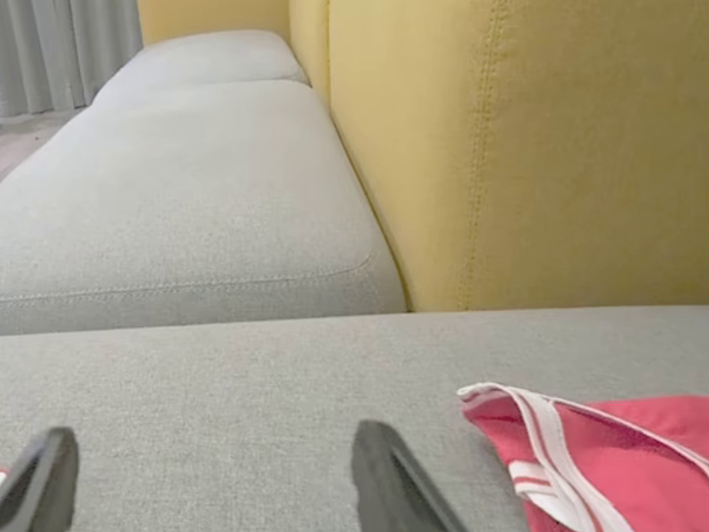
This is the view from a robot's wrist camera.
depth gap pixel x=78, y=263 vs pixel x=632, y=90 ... 93 mm.
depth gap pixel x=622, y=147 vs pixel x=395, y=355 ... 161 mm.
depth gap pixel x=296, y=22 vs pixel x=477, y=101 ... 1798 mm.
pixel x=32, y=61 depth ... 3612 mm.
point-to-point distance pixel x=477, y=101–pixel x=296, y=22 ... 1938 mm.
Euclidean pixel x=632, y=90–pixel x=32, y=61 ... 3713 mm.
